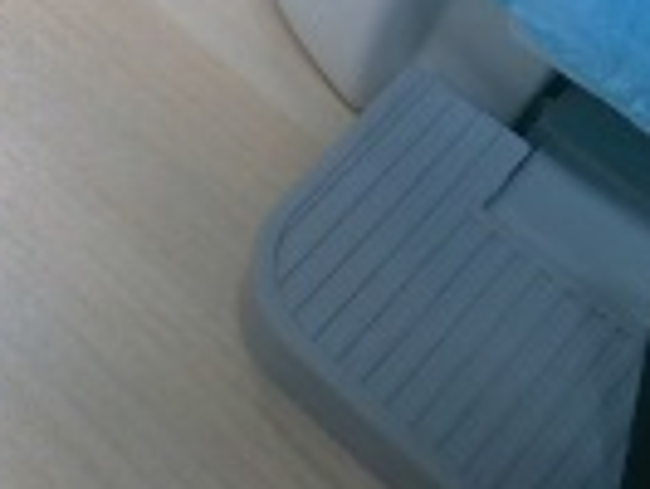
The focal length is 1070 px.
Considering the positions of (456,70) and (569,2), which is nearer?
(569,2)

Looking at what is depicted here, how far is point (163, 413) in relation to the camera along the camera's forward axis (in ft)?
0.376

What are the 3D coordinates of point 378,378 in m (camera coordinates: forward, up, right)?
(0.112, -0.014, 0.005)

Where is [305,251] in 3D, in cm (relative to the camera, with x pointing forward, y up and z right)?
(11.6, -0.1, -0.2)

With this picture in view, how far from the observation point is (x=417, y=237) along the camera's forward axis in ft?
0.393

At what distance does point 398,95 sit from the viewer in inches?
4.97

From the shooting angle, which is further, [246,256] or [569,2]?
[246,256]

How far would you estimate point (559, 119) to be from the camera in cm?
12.6

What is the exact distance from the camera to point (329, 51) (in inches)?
5.47

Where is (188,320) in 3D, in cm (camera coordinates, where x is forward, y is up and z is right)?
(12.1, -0.9, -1.6)

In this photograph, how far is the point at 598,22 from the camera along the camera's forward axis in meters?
0.102

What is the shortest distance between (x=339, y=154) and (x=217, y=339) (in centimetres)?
2.5

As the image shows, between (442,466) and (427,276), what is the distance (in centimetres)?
2.0

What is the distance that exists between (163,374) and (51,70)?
4.4 centimetres

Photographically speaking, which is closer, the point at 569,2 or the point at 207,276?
the point at 569,2

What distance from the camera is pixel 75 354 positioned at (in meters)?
0.115

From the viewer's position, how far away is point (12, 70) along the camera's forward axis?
13.2cm

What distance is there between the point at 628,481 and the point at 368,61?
60 mm

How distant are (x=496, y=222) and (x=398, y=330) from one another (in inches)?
0.70

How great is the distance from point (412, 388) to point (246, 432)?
0.061ft

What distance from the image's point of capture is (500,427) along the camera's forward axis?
0.114 meters
